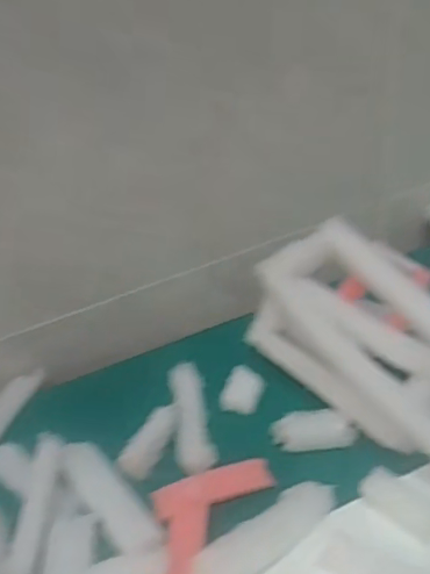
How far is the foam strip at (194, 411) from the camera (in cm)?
59.1
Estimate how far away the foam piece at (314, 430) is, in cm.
56.7
